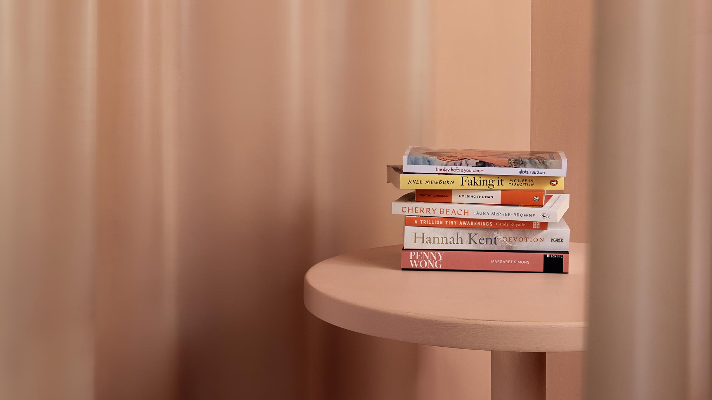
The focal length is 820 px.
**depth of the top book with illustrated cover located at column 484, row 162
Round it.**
Around 1.15 m

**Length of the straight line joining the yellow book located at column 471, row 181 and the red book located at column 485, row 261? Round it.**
Around 0.11 m

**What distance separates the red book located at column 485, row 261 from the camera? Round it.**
Around 1.13 m

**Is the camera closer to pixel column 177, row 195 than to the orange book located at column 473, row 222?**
No

